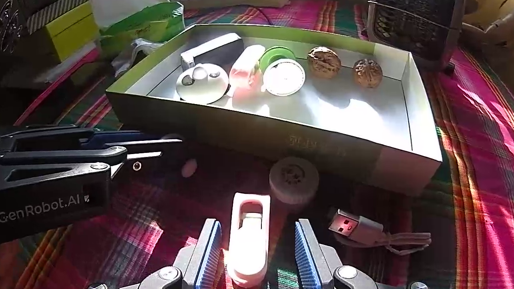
- Suppose the image is rotated 180 degrees. Which of the walnut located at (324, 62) or the grey heater would end up nearer the bottom edge?
- the grey heater
- If I tell someone to run a cable straight from the camera to one object, which needs more cable, the grey heater or the pink clip?
- the grey heater
- If the gripper always grabs whichever remaining object is closest to the camera, would it grab the grey heater earlier than the pink clip?
- no
- If a vertical line is drawn on the image halfway between the pink clip and the grey heater, is the grey heater to its left or right?
- right
- Counting objects from the left edge of the photo, would the pink clip be counted before the grey heater?
- yes
